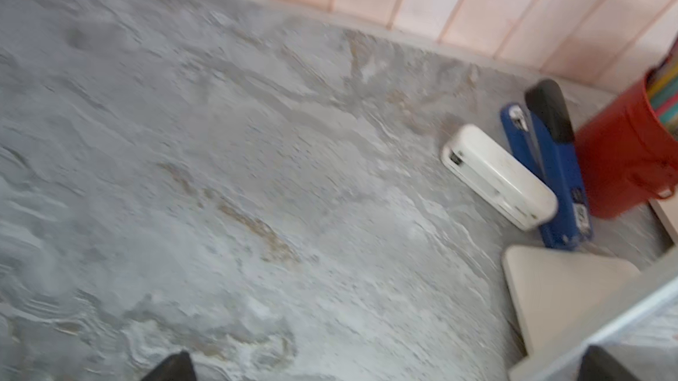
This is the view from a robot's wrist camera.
Along the gripper's pointing direction, how far is the fingertip plane from the red pencil cup in centimetres? Return JSON.
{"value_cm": 23}
Would you say the red pencil cup is left or right of the gripper? Return JSON.
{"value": "right"}
